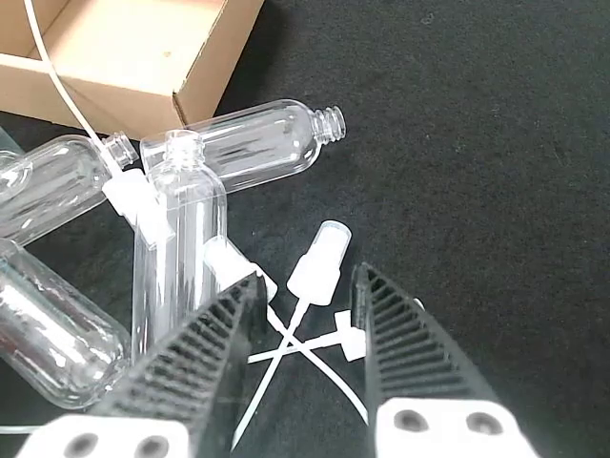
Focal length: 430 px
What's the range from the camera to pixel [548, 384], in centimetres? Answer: Around 20.5 cm
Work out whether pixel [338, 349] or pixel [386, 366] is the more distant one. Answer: Pixel [338, 349]
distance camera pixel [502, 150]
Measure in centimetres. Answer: Around 26.3 cm
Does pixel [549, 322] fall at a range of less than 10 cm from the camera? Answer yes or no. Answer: No
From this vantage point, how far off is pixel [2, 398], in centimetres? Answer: Around 20.7 cm
